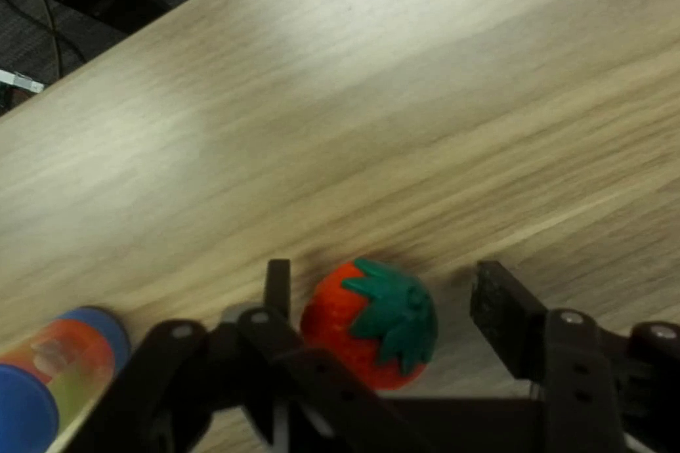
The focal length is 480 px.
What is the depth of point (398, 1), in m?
0.163
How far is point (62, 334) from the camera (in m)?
0.168
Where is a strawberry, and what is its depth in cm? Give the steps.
Location: (369, 325)
Opposite edges: (321, 280), (430, 360)
Size in the image = sqrt((430 - 321)**2 + (360 - 280)**2) = 135 px
Real size ~ 4.4 cm
Distance = focal length * real size / size in the image = 480 * 4.4 / 135 = 15.6 cm
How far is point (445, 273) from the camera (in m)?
0.178
